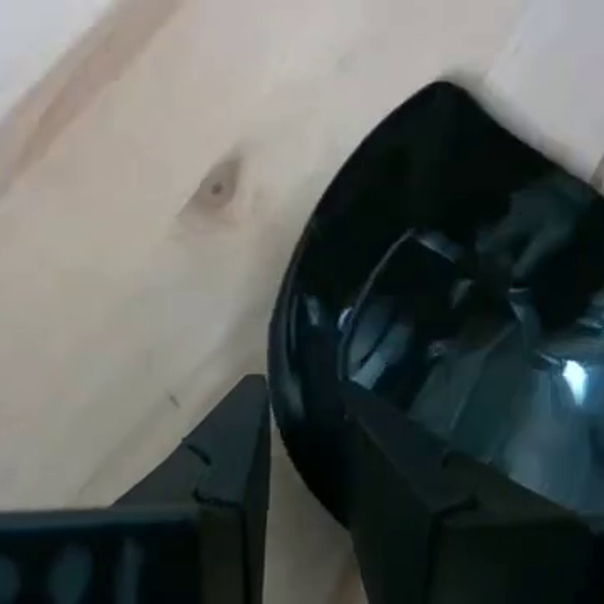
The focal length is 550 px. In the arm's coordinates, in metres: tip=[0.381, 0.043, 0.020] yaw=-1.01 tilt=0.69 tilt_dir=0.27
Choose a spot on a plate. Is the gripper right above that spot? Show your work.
Plate: pixel (480, 328)
Going straight down, the gripper lands at: (308, 401)
Offset right in the picture: about 0.036 m
Offset up in the picture: about 0.016 m
Picture right, in the arm's axes = (cos(yaw), sin(yaw)) = (cos(-1.01), sin(-1.01)) = (0.532, -0.847)
Picture up, in the arm's axes = (-sin(yaw), cos(yaw)) = (0.847, 0.532)
Move = offset right * picture right + offset up * picture up = 0.036 * (0.532, -0.847) + 0.016 * (0.847, 0.532) = (0.033, -0.022) m
New position = tip + move = (0.381, 0.043) + (0.033, -0.022) = (0.414, 0.021) m
Distance to move = sqrt(0.033^2 + (-0.022)^2) = 0.040 m
Lined up (within 0.02 m)? 0.040 >= 0.02, so no
